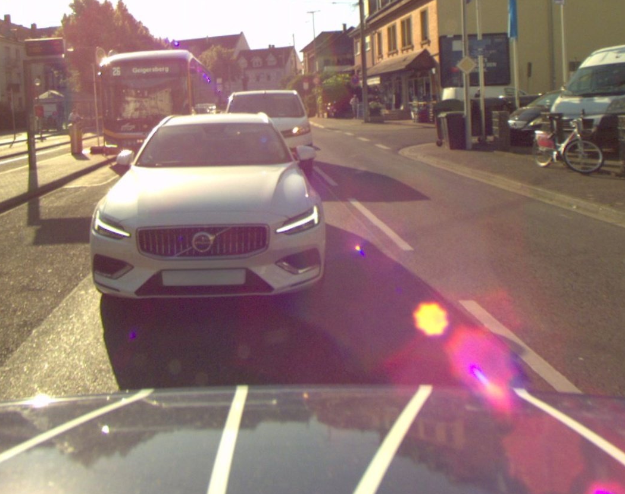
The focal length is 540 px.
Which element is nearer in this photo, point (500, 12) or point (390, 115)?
point (500, 12)

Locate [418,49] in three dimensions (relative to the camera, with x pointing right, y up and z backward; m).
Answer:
(6.36, 11.86, -32.07)

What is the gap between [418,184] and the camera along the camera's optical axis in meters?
11.1

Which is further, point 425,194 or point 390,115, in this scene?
point 390,115

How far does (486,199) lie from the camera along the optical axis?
9.45 m

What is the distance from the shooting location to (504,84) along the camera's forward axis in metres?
29.8

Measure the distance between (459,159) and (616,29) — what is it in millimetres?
22727

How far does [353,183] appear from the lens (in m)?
11.2

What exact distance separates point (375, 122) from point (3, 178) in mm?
23129

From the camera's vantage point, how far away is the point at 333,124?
111 ft

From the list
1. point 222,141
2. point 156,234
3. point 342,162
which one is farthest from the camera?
point 342,162

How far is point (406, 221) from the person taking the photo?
7.79 meters

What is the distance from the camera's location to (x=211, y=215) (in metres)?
3.97

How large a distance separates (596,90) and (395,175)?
571 cm

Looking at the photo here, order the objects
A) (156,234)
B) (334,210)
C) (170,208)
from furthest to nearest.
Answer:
(334,210) → (170,208) → (156,234)

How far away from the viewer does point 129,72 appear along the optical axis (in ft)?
45.5

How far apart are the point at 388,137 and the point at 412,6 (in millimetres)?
14238

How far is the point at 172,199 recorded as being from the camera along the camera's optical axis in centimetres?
431

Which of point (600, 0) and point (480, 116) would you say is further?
point (600, 0)

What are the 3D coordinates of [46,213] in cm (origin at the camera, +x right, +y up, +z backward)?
(-448, 51, -871)

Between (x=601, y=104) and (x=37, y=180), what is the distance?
40.9 ft

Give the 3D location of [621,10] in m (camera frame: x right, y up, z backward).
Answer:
(16.73, 12.93, -29.84)

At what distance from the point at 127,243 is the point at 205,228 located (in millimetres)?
549
